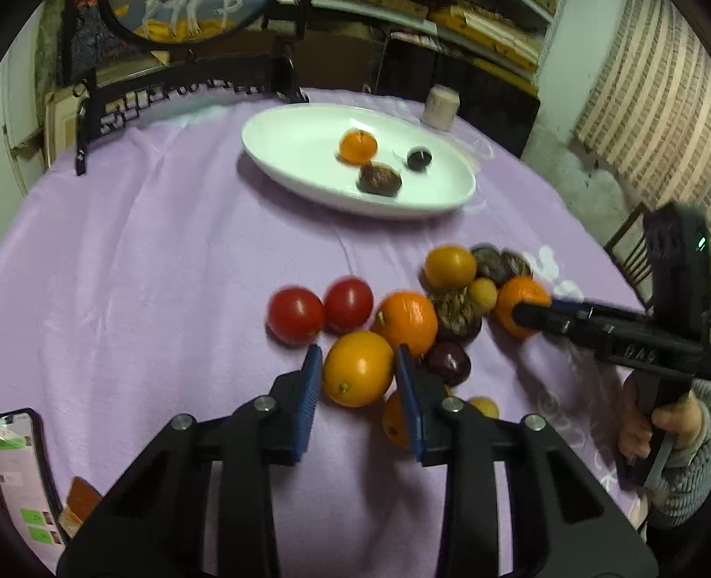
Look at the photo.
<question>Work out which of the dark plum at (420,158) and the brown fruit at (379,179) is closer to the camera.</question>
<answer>The brown fruit.</answer>
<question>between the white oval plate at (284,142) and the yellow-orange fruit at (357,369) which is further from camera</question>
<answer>The white oval plate.</answer>
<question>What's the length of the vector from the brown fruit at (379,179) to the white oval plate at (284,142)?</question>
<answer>12.9 centimeters.</answer>
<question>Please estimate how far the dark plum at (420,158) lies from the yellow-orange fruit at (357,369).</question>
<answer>26.2 centimeters.</answer>
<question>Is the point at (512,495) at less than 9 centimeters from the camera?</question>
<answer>Yes.</answer>
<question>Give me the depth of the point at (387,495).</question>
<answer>10.7 centimeters.</answer>
